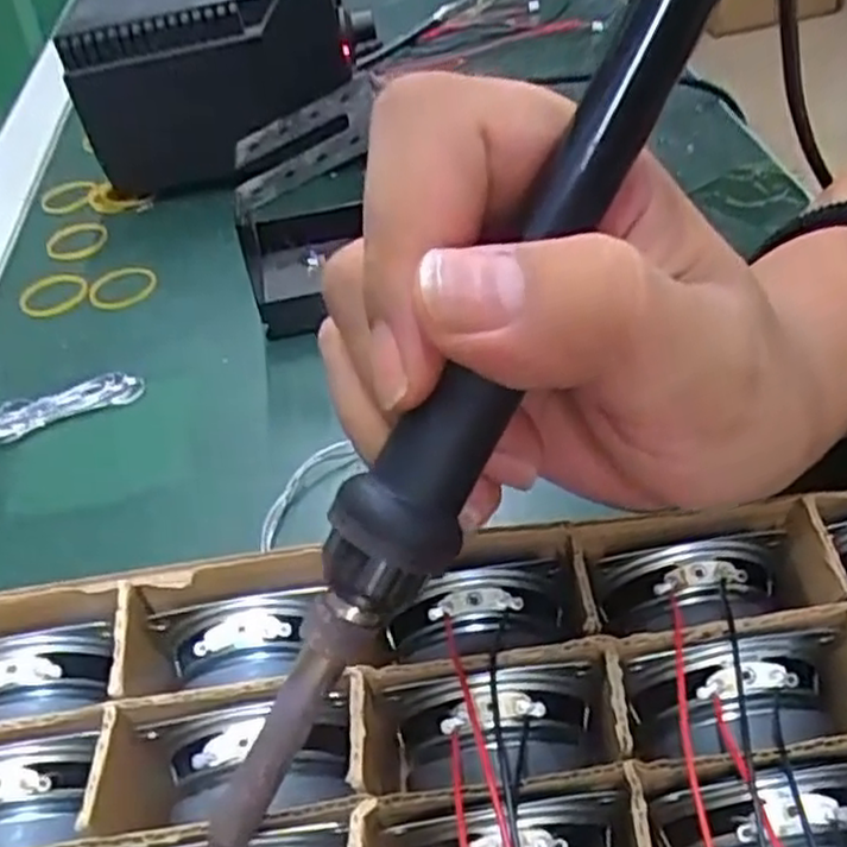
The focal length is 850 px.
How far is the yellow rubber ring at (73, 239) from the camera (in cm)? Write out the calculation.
Edge pixels: (46, 244), (107, 240)
True span: about 3.2 cm
Span in pixels = sqrt((107 - 46)^2 + (244 - 240)^2) = 61 px
Distance from the camera = focal length * true span / span in pixels = 850 * 3.2 / 61 = 44.6 cm
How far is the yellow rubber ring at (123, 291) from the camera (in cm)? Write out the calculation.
Edge pixels: (88, 297), (157, 280)
True span: about 3.4 cm
Span in pixels = sqrt((157 - 88)^2 + (297 - 280)^2) = 71 px
Distance from the camera = focal length * true span / span in pixels = 850 * 3.4 / 71 = 40.7 cm
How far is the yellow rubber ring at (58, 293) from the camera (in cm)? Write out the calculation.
Edge pixels: (18, 305), (89, 287)
True span: about 3.5 cm
Span in pixels = sqrt((89 - 18)^2 + (305 - 287)^2) = 73 px
Distance from the camera = focal length * true span / span in pixels = 850 * 3.5 / 73 = 40.8 cm
